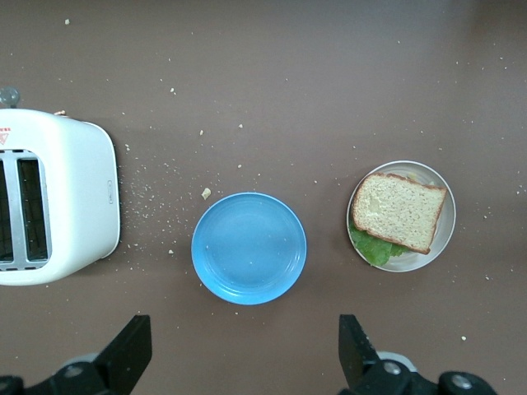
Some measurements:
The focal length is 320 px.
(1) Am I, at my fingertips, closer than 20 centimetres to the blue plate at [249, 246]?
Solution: No
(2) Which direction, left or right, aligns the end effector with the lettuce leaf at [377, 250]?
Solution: right
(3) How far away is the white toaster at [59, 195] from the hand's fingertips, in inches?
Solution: 13.4
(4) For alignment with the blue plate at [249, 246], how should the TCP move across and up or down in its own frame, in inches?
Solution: 0.8 to the left / 2.1 down
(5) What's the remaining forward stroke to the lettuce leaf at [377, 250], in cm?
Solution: 37.8
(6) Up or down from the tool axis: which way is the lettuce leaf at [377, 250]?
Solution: down
